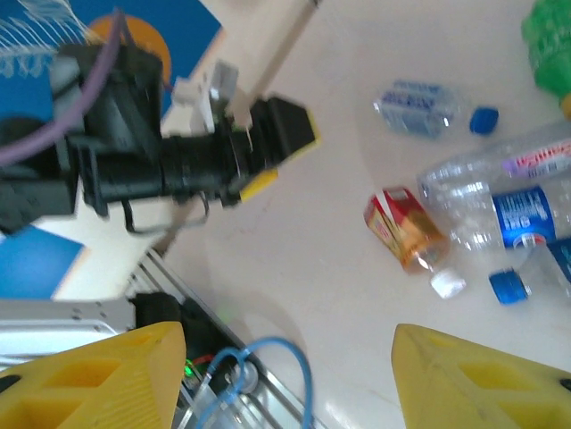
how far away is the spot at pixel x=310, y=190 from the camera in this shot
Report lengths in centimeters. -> 56.8 centimeters
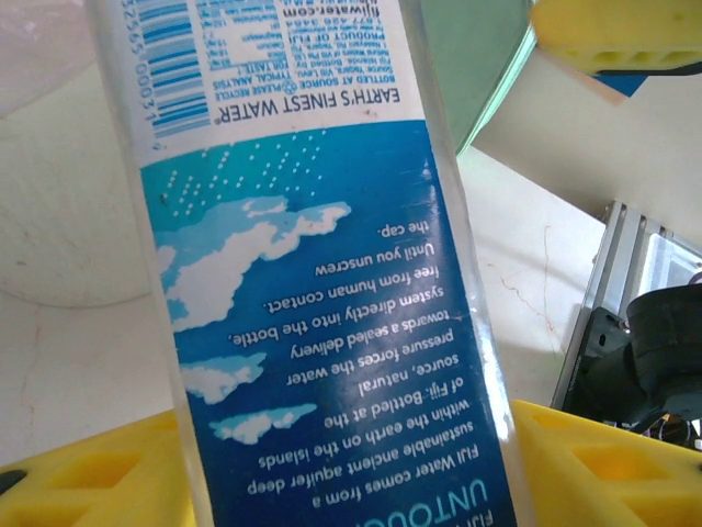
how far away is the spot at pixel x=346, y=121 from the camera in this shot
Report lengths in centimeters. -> 6.0 centimeters
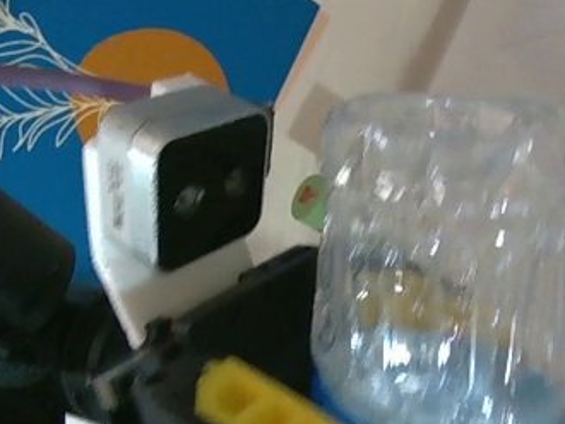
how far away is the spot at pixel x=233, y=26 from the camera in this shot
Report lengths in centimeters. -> 71.8 centimeters
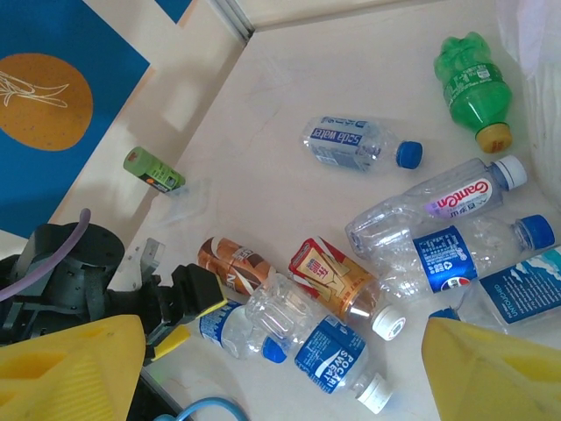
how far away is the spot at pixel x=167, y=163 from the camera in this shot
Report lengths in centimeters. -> 78.9 centimeters
